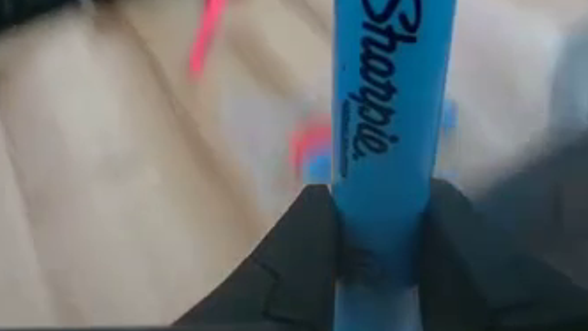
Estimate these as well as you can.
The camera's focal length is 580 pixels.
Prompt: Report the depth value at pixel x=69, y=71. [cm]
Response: 53.1cm

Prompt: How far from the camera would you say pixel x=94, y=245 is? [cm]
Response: 41.5cm

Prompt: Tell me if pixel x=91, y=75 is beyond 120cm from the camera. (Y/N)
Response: N

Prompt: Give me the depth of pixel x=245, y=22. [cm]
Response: 54.1cm

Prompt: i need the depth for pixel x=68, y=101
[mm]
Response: 507mm

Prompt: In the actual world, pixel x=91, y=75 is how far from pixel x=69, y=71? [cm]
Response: 2.4cm

